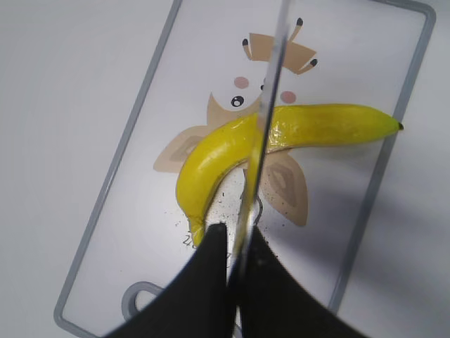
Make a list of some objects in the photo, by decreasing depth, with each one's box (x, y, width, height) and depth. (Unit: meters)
1. white cutting board: [63, 0, 362, 335], 0.293 m
2. yellow banana: [176, 104, 227, 141], 0.267 m

